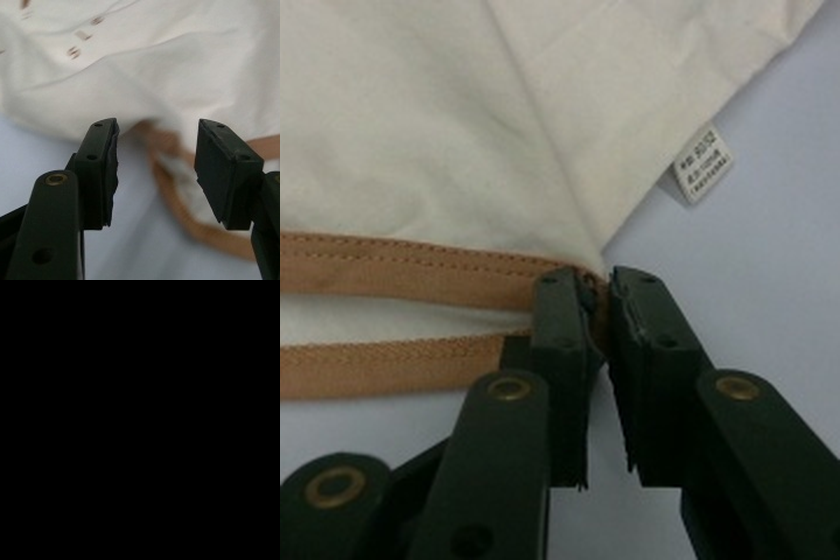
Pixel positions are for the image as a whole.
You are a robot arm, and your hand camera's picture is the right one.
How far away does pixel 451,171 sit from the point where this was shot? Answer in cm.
about 9.8 centimetres
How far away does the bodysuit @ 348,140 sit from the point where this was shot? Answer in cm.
about 9.4 centimetres
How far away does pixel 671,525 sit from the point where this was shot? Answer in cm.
about 13.8 centimetres
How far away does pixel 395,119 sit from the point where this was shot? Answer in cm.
about 9.6 centimetres
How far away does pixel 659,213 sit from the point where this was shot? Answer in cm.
about 16.9 centimetres
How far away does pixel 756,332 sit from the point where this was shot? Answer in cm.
about 16.7 centimetres
